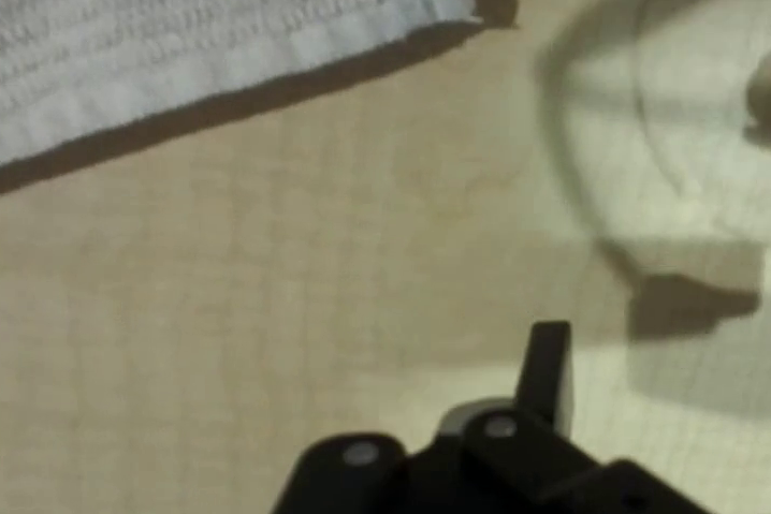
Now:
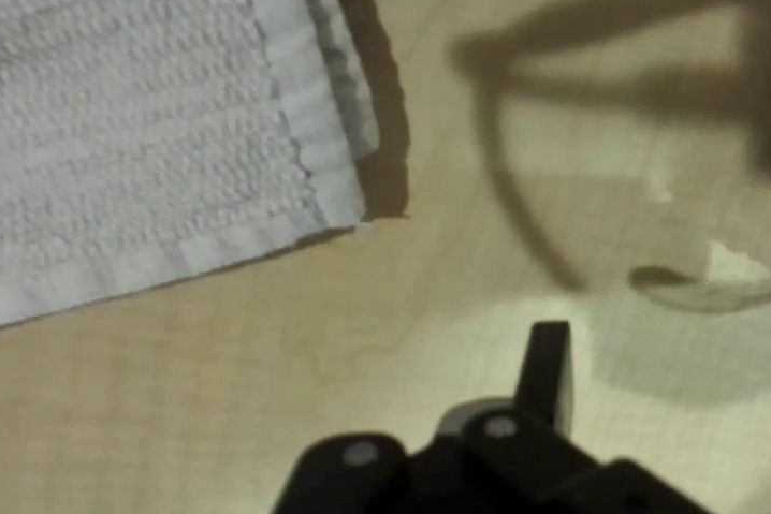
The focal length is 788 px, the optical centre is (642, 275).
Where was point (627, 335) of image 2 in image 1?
[755, 167]
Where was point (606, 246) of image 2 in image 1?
[729, 60]
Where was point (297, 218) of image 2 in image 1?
[407, 5]
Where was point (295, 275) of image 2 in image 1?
[406, 96]
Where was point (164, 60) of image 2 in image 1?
out of view
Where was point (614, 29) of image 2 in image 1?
out of view
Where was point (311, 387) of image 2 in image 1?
[427, 225]
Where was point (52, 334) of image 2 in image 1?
[173, 162]
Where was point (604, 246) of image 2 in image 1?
[727, 60]
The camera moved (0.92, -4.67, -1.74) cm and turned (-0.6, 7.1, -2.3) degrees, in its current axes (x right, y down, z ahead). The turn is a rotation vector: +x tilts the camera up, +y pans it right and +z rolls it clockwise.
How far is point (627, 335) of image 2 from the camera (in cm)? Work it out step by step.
Match in image 1: (755, 167)
Lens distortion: small
Without the rotation = (755, 167) rotated by (0.6, -7.1, 2.3) degrees = (661, 162)
Parallax in y = 162 - 335 = -173 px
Pixels from centre = 162 - 275 = -113 px
Depth = (focal length * move down - pixels from centre * move ahead) / parallax = (788 * (-4.67) - (-113) * (-1.74)) / (-173) = (-3679.96 - 196.62) / (-173) = -3876.58 / (-173) = 22.4 cm
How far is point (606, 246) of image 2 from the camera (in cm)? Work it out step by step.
Match in image 1: (729, 60)
Lens distortion: small
Without the rotation = (729, 60) rotated by (0.6, -7.1, 2.3) degrees = (640, 54)
Parallax in y = 54 - 246 = -192 px
Pixels from centre = 54 - 275 = -221 px
Depth = (focal length * move down - pixels from centre * move ahead) / parallax = (788 * (-4.67) - (-221) * (-1.74)) / (-192) = (-3679.96 - 384.54) / (-192) = -4064.5 / (-192) = 21.2 cm
